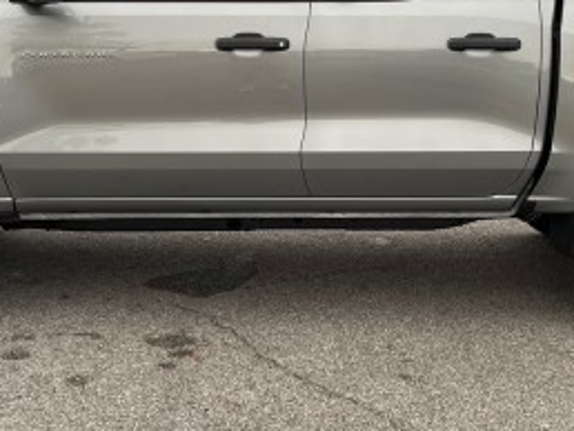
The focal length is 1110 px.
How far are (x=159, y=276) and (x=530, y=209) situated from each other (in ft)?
6.34

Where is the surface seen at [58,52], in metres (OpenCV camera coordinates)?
(-0.93, -0.67, 4.53)

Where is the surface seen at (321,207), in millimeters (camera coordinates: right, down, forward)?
(149, -34, 4791)

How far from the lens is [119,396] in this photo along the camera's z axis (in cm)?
409

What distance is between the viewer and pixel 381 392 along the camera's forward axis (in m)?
4.17

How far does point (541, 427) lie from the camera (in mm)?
3854

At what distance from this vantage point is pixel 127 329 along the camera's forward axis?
15.9 ft

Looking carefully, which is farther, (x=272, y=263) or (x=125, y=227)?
(x=272, y=263)

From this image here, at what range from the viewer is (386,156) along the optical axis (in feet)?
15.2

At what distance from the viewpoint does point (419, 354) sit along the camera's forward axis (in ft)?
15.1

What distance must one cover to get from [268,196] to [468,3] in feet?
3.83

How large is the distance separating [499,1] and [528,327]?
1452mm

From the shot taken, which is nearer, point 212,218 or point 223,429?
point 223,429

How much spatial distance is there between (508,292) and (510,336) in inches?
27.3

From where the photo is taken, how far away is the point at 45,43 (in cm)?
453

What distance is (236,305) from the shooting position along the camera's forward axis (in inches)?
205

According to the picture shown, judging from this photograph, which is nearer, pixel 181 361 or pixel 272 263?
pixel 181 361

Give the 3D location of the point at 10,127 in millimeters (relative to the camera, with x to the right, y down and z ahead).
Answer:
(-1137, -362, 4582)

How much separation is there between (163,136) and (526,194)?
1571 millimetres

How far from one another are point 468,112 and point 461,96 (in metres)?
0.07

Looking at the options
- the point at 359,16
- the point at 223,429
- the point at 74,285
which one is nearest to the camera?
the point at 223,429

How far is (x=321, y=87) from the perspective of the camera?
4.59m

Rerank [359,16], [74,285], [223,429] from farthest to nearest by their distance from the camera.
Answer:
[74,285] → [359,16] → [223,429]
